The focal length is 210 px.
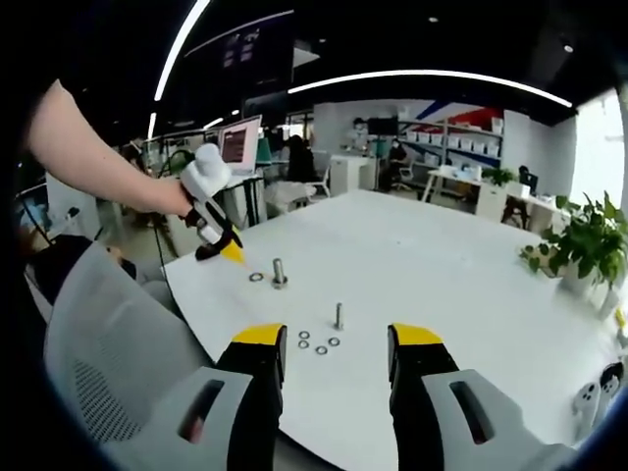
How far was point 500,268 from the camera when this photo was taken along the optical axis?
0.47 m

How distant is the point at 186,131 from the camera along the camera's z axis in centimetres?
401.7

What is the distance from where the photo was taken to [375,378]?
243 mm

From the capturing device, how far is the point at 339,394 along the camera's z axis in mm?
221

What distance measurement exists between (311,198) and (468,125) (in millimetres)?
4452

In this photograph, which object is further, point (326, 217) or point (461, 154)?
point (461, 154)

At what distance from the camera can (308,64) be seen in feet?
11.35

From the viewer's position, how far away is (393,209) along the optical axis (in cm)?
94.5

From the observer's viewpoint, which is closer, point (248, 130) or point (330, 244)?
point (330, 244)

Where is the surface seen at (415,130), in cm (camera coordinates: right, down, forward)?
(225.6, -276.0, 461.4)

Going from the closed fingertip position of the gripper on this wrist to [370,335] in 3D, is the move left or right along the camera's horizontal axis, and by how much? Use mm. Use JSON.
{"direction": "right", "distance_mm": 58}

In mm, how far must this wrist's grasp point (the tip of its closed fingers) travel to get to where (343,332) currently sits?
229

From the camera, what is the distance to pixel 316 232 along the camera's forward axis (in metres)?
0.70

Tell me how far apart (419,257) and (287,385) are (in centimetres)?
47.2

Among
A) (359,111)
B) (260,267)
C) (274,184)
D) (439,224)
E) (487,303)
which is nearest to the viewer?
(487,303)

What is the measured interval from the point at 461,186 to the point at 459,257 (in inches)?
169.05

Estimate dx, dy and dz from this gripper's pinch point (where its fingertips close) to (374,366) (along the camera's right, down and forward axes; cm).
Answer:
(5.6, 14.1, 13.5)

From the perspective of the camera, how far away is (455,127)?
12.806ft

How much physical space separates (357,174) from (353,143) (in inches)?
75.90

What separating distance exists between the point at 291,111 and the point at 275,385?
24.388ft

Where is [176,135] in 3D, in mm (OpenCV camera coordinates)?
(-3951, -2567, 3809)

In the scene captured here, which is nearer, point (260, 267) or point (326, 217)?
point (260, 267)

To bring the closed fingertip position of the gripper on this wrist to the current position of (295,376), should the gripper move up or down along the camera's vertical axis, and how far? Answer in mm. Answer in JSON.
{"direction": "down", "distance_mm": 148}

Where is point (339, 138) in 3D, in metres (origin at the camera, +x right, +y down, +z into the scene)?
(0.291, -2.904, 5.787)

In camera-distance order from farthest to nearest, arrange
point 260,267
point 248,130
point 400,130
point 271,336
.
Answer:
point 400,130 → point 248,130 → point 260,267 → point 271,336

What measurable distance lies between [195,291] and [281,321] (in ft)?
0.76

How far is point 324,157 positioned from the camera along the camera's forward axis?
262.0 centimetres
